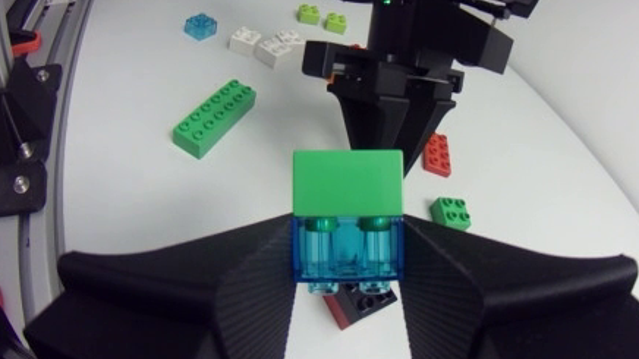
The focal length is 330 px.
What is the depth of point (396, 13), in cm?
21.0
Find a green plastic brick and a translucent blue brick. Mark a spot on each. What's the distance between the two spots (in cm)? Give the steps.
Green plastic brick: pixel (348, 180), depth ≈ 9.8 cm
Translucent blue brick: pixel (345, 246), depth ≈ 9.5 cm
Gap across the image ≈ 2.0 cm
Depth gap = 9.8 - 9.5 = 0.3 cm
Distance = sqrt(gap across the image^2 + depth gap^2) = sqrt(2.0^2 + 0.3^2) = 2.0 cm
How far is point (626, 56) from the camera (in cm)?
53.3
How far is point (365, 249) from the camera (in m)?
0.09
